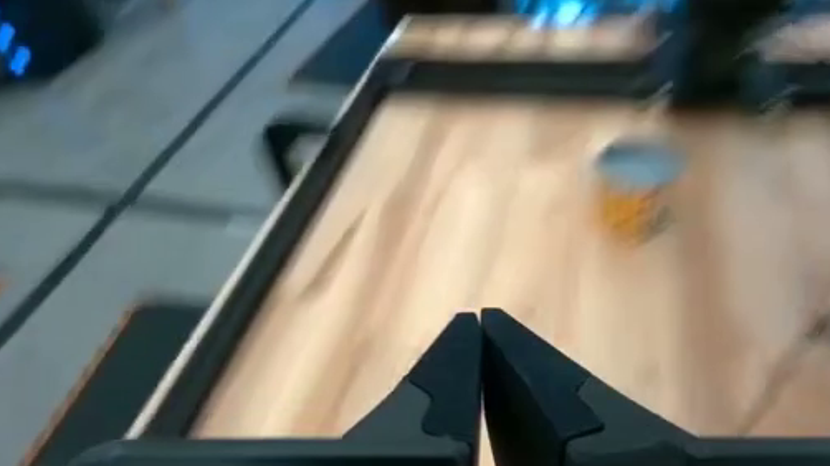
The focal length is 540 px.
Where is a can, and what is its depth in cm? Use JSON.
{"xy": [637, 162], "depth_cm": 41.5}
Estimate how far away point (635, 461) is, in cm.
4.3
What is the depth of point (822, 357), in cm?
34.6
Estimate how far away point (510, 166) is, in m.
0.518
